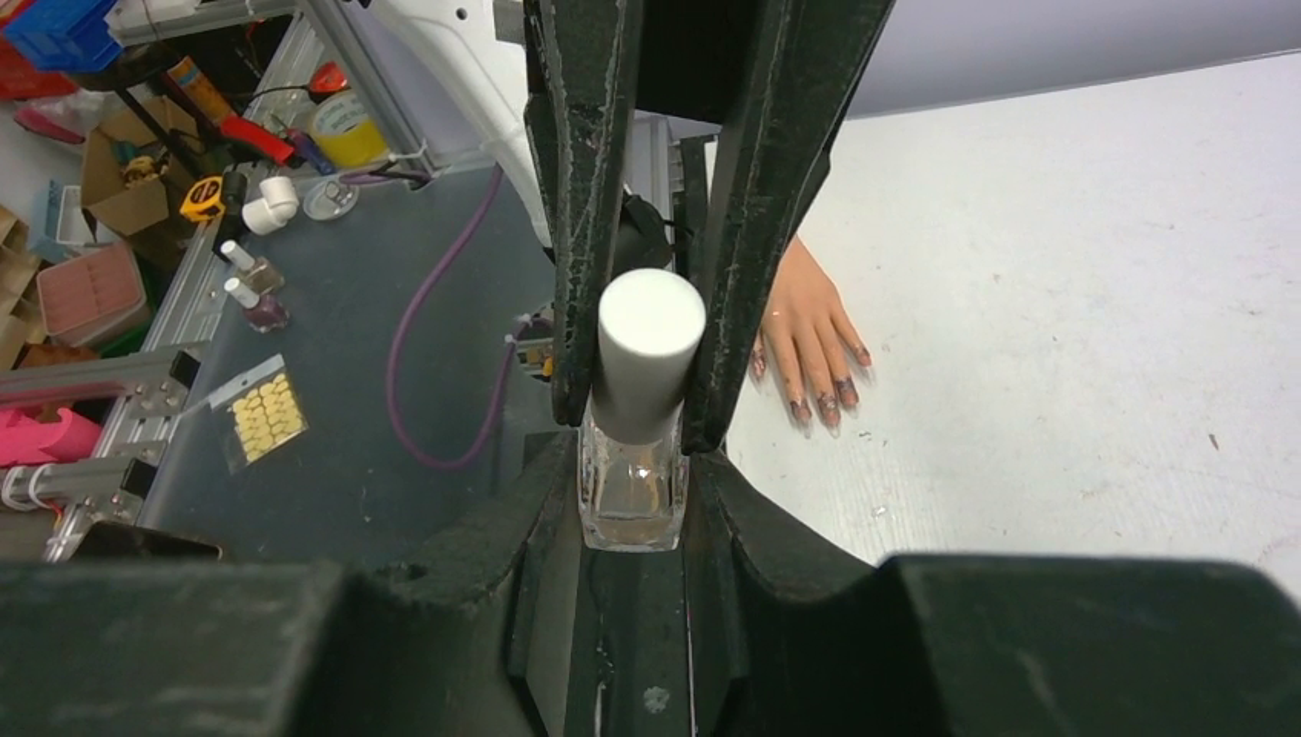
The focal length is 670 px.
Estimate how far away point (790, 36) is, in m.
0.090
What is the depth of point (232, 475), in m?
0.612
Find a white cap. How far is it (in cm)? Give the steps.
Position in the image: (652, 306)
Edge pixels: (601, 353), (691, 360)
Size in pixels = √((691 - 601)² + (360 - 353)²) = 90 px
Actual size ≈ 1.3 cm
Distance from the camera = focal length · actual size / size in pixels = 670 · 1.3 / 90 = 9.7 cm
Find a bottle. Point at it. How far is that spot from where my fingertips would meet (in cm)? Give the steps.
Where the fingertips would meet: pixel (632, 449), depth ≈ 14.9 cm
Bottle: pixel (264, 310), depth ≈ 67.6 cm
Ahead = object depth - fingertip depth = 67.6 - 14.9 = 52.7 cm
Right of the fingertips ≈ -38.7 cm
Down from the fingertips ≈ -7.6 cm
Total distance = √(ahead² + right² + down²) = √(52.7² + (-38.7)² + (-7.6)²) = 65.8 cm
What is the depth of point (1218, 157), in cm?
59.5
